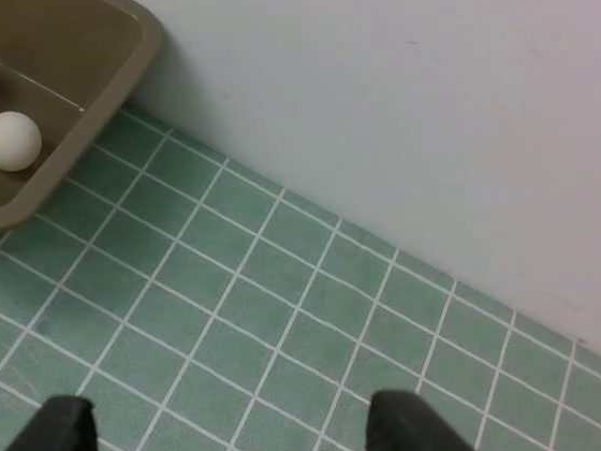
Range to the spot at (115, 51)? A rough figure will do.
0.66m
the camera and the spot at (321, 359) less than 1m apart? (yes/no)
yes
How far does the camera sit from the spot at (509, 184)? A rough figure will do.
0.66m
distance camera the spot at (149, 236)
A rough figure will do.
0.66m
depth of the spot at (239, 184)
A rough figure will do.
0.72m
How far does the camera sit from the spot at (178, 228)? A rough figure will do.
0.68m
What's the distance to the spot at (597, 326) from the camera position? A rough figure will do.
0.73m
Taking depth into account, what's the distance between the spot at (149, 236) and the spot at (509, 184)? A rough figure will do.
0.24m
